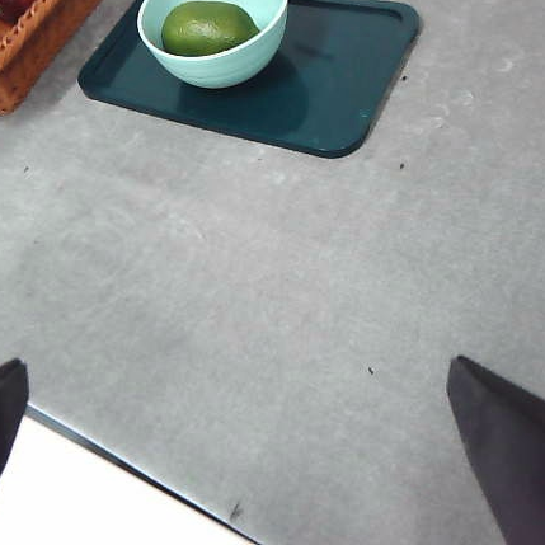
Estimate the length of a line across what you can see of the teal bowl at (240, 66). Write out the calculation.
True size: about 11.7 cm
Edge pixels: (137, 21), (285, 21)
Size in the image = 285 - 137 = 148 px
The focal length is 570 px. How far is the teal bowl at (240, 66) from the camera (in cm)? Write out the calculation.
Distance = focal length * true size / size in the image = 570 * 11.7 / 148 = 45.1 cm
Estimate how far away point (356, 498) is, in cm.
29.9
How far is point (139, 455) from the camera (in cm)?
33.4
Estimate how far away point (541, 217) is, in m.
0.359
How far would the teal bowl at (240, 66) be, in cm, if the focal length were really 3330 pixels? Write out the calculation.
Distance = focal length * true size / size in the image = 3330 * 11.7 / 148 = 263.2 cm
